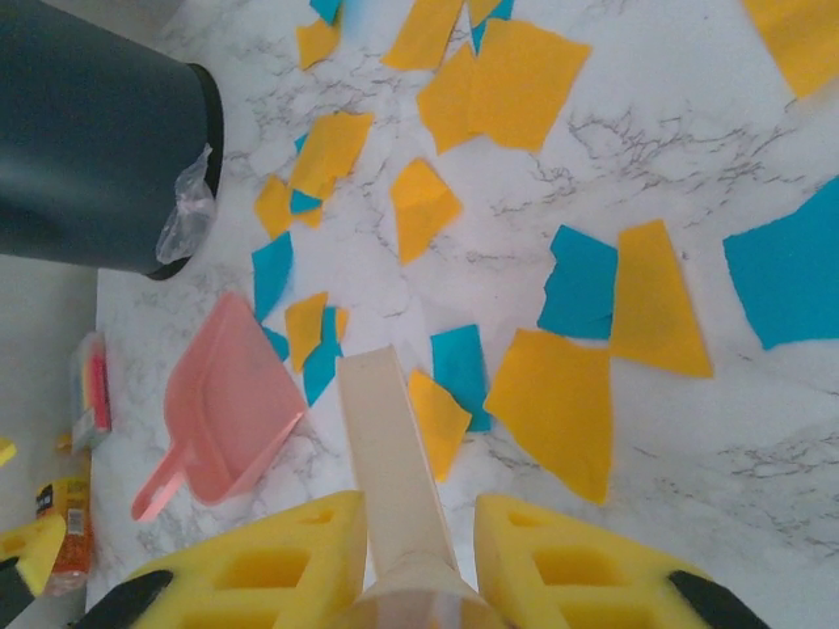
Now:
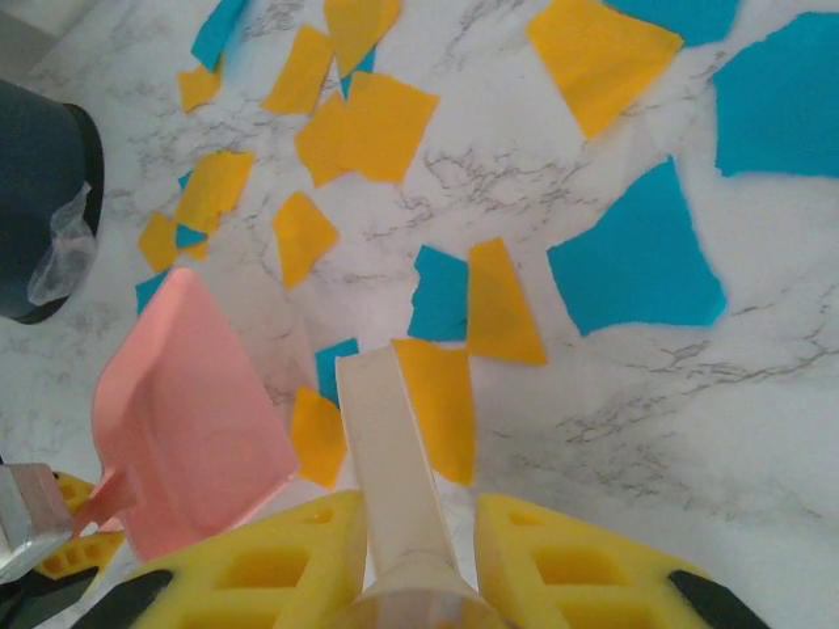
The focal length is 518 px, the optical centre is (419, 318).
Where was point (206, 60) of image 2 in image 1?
[325, 13]
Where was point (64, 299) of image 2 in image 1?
[188, 259]
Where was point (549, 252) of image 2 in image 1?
[727, 242]
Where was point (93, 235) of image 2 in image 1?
[213, 197]
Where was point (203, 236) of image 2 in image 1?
[318, 202]
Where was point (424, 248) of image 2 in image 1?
[562, 228]
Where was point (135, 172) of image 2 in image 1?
[253, 133]
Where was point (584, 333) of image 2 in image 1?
[767, 346]
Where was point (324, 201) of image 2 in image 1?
[447, 169]
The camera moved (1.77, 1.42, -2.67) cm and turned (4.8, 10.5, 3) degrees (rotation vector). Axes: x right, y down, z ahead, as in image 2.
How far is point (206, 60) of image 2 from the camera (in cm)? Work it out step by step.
In image 1: (325, 13)
Lens distortion: small
Corrected for the turn = (325, 13) rotated by (-4.8, -10.5, -3) degrees = (214, 62)
Parallax in x = 214 - 206 = 8 px, too small to triangulate
Depth ≈ 41.1 cm
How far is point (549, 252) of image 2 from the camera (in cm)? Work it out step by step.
In image 1: (727, 242)
Lens distortion: small
Corrected for the turn = (727, 242) rotated by (-4.8, -10.5, -3) degrees = (605, 278)
Parallax in x = 605 - 549 = 56 px
Pixels from centre = 605 - 419 = 186 px
Depth = (focal length * move right - pixels from centre * move ahead) / parallax = (518 * 1.77 - 186 * (-2.67)) / 56 = (916.86 - (-496.62)) / 56 = 1413.48 / 56 = 25.2 cm
